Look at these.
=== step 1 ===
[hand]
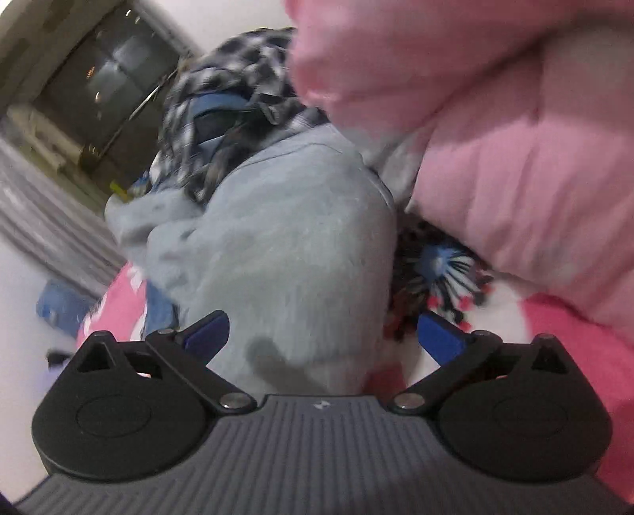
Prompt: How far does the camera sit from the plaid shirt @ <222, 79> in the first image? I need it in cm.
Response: 33.8cm

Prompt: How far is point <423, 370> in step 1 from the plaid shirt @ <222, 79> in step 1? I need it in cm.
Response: 42.1cm

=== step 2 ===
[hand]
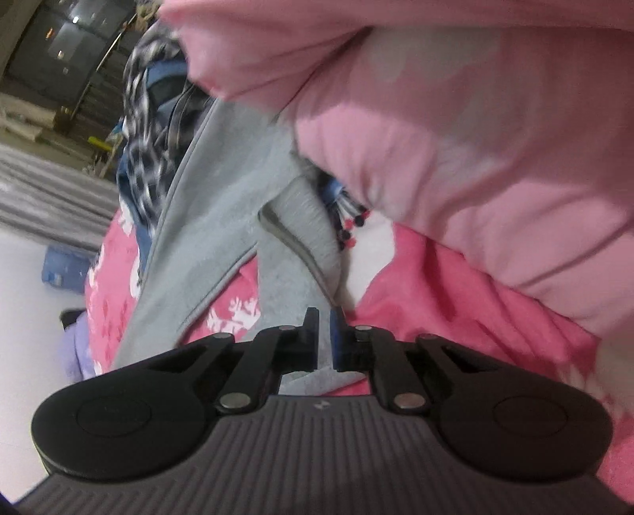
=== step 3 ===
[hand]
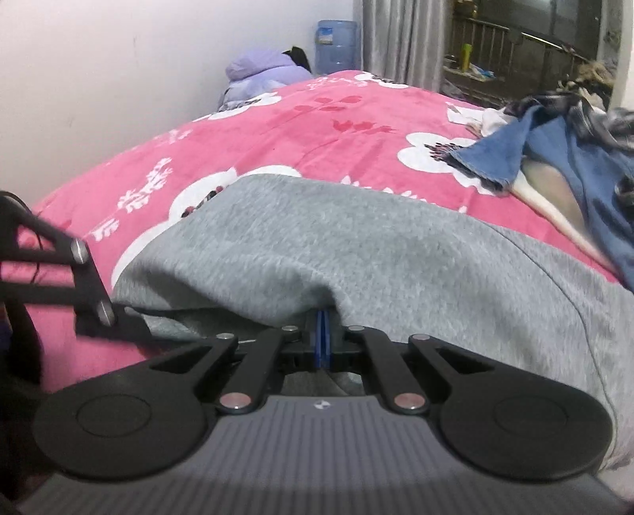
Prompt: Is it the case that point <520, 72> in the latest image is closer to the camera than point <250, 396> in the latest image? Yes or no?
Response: No

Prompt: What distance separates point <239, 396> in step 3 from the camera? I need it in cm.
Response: 6.0cm

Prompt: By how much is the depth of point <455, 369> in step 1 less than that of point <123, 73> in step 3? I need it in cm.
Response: 74.2cm

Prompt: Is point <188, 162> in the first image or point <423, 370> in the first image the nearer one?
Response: Point <423, 370> in the first image

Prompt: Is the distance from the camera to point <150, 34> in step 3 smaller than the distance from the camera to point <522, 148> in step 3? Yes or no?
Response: No

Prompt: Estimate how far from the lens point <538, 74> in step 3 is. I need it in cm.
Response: 190.7cm

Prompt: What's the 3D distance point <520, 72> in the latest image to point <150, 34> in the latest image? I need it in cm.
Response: 315.2cm

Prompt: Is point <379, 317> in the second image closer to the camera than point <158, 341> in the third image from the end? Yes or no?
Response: No

